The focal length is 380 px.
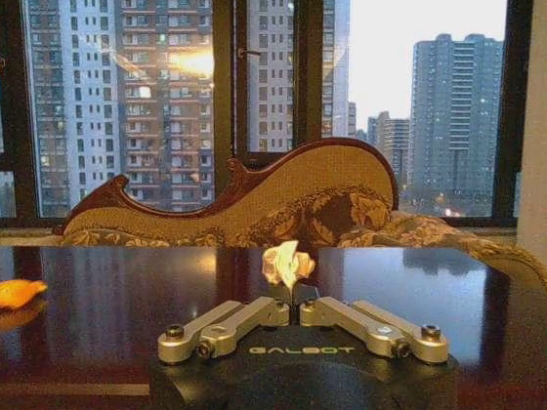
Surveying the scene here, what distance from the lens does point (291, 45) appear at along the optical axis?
90.65 inches

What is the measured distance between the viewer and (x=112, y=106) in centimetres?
232.6

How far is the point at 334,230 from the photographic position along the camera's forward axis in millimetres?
1494

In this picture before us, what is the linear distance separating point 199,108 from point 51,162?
980mm

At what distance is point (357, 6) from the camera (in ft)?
7.601

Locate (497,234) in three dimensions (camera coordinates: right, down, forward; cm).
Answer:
(145.0, 19.2, 246.4)

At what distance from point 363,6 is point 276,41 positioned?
579mm

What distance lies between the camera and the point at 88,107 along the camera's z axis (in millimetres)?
2316

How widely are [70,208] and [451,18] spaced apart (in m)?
2.661

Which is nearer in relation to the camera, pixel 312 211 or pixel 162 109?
pixel 312 211

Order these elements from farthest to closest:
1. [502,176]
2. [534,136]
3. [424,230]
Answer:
[502,176]
[534,136]
[424,230]

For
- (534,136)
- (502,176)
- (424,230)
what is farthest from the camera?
(502,176)

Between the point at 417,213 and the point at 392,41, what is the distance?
1.098m

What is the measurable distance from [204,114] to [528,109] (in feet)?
5.755

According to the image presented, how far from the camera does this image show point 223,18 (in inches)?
90.13

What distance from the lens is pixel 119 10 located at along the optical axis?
225.1cm

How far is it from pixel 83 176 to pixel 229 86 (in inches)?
42.02

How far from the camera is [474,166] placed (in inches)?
98.07

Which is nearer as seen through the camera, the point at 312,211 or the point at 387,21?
the point at 312,211

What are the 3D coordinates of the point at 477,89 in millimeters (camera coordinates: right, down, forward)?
(1299, -740, 2426)

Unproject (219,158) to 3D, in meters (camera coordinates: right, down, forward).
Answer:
(-0.339, -0.293, 2.397)

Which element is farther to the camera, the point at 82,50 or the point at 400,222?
the point at 82,50

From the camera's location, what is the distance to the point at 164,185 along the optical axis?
94.78 inches
